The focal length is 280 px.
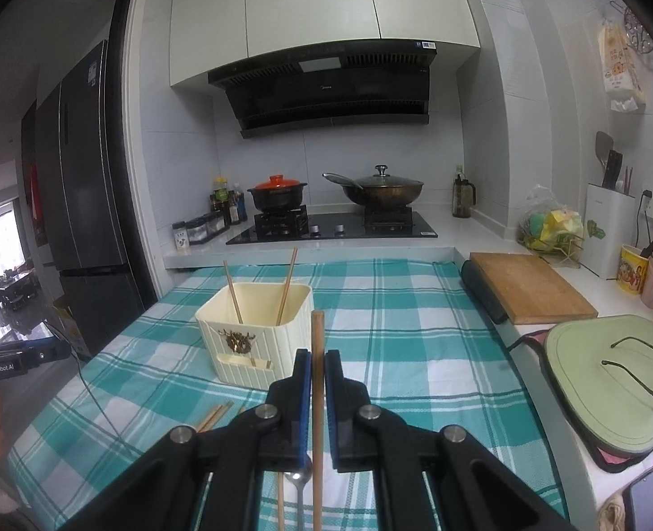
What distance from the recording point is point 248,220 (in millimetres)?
1390

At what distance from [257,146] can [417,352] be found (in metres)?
1.264

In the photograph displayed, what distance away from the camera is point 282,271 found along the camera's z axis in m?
0.829

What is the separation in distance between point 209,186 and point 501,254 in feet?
4.214

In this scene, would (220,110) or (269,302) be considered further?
(220,110)

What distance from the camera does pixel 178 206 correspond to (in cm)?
102.7

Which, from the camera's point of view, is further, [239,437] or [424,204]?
[424,204]

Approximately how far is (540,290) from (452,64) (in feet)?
3.569

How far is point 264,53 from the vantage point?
2.600 feet

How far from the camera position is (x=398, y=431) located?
2.45 inches

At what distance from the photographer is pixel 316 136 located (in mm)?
1248

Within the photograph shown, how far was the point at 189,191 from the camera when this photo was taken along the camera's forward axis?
3.634 feet

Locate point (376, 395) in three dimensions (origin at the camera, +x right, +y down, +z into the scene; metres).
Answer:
(0.074, 0.186, 0.362)

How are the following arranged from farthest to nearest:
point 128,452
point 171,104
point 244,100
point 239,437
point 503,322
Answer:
1. point 244,100
2. point 171,104
3. point 503,322
4. point 128,452
5. point 239,437

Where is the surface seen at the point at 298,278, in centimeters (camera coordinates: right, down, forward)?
(-7.8, 3.7, 77.8)

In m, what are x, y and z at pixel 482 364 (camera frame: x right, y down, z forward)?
(0.264, 0.161, 0.387)

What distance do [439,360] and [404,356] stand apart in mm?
61

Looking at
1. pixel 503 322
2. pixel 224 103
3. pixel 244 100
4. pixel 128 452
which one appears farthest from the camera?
pixel 224 103

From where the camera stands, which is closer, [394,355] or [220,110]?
[394,355]

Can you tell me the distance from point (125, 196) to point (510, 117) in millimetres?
1358

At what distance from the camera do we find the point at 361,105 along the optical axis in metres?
1.070

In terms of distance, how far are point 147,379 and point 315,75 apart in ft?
3.903

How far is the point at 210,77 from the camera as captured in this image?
2.801 ft
